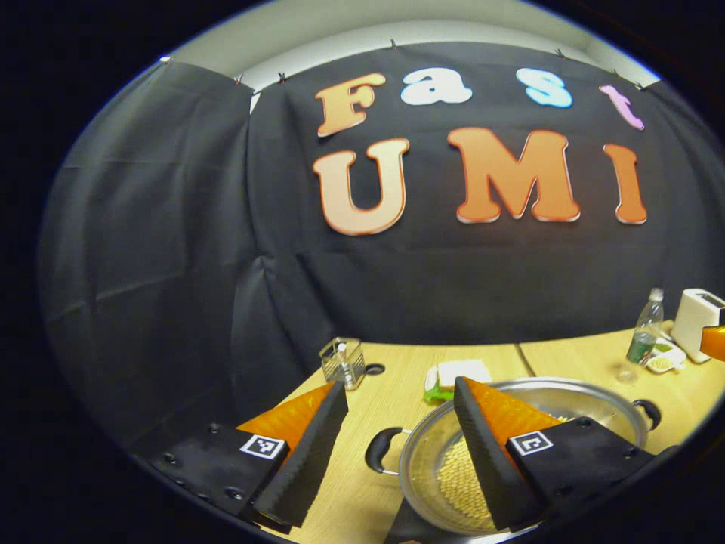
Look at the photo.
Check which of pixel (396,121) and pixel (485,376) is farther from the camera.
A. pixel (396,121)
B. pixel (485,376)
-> A
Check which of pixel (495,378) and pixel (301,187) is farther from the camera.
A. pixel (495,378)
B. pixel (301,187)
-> B
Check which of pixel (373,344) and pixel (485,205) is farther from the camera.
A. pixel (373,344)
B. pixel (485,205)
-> A
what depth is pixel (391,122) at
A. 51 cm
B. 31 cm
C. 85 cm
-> A
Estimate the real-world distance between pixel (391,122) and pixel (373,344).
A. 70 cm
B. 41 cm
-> A
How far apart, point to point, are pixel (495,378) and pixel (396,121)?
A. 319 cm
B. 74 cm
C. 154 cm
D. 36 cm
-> B
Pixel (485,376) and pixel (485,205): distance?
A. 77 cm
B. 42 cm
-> B
